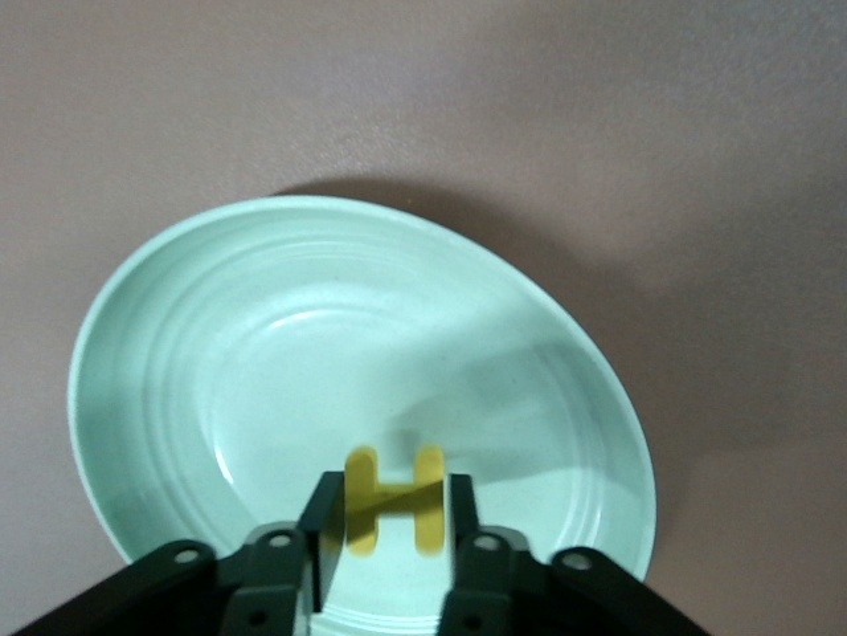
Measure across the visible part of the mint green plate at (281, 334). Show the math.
Actual span ≈ 18.7 cm
Edge pixels: (71, 373), (624, 391)
Apparent span = √((624 − 71)² + (391 − 373)²) = 553 px
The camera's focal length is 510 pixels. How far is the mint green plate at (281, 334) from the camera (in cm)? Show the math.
Depth = focal length × actual span ÷ apparent span = 510 × 18.7 ÷ 553 = 17.2 cm
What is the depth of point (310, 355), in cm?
17.7
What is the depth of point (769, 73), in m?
0.13
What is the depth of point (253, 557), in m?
0.11
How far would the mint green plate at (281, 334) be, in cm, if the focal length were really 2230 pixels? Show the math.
Depth = focal length × actual span ÷ apparent span = 2230 × 18.7 ÷ 553 = 75.4 cm
